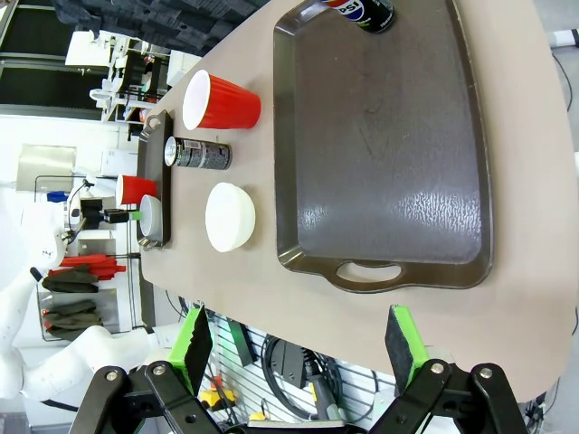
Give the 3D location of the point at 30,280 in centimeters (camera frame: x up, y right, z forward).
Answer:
(-16.3, -75.7, 71.7)

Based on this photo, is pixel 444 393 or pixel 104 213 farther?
pixel 104 213

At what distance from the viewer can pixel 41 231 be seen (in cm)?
67.3

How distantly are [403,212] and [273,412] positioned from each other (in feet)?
2.22

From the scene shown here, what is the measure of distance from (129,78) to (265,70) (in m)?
2.50

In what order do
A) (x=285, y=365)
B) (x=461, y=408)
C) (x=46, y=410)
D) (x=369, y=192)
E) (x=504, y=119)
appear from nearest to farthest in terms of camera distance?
1. (x=461, y=408)
2. (x=504, y=119)
3. (x=369, y=192)
4. (x=285, y=365)
5. (x=46, y=410)

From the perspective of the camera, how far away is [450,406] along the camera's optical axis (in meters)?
0.09

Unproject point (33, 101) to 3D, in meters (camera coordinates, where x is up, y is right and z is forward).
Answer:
(1.546, -3.301, 3.004)

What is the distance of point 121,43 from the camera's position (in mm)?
2265

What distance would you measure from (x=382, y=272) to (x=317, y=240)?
108 mm

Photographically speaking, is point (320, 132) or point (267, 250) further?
point (267, 250)

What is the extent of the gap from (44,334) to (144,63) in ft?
11.13

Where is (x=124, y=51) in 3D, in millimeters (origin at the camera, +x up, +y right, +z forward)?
(1483, -1454, 2284)

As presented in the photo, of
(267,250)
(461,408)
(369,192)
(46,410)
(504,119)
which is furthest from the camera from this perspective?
(46,410)

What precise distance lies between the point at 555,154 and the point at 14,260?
449.3 cm

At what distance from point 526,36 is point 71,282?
14.948ft

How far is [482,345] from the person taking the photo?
0.26m

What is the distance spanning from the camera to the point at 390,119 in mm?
337

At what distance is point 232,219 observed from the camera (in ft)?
1.67

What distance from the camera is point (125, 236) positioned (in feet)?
13.36

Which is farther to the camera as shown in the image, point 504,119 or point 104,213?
point 104,213

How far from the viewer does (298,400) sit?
0.68 meters

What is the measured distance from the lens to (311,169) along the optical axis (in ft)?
1.42
